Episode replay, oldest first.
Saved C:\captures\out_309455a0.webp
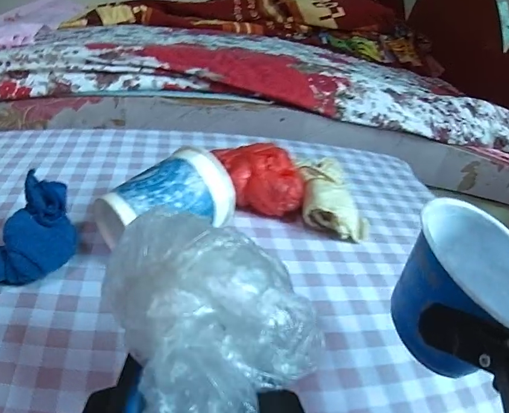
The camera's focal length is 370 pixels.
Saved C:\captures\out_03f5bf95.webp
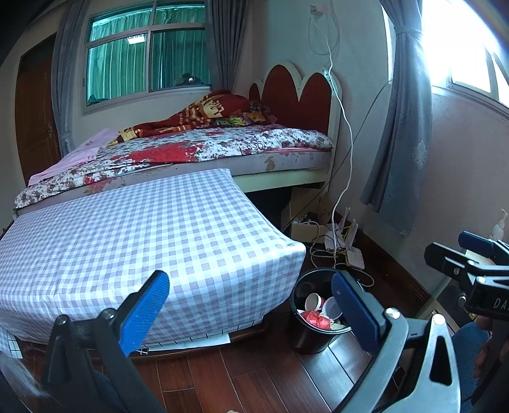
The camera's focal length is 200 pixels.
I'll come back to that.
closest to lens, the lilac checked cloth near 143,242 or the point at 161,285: point at 161,285
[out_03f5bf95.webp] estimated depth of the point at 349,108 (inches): 35.2
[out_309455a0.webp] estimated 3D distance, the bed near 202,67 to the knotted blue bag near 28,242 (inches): 16.5
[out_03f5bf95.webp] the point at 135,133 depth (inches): 50.3
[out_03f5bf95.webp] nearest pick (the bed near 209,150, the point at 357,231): bed near 209,150
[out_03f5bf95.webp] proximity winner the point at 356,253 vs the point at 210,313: point at 210,313
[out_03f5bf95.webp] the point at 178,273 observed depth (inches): 12.5
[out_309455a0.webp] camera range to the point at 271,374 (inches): 3.6
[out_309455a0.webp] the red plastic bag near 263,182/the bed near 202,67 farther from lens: bed
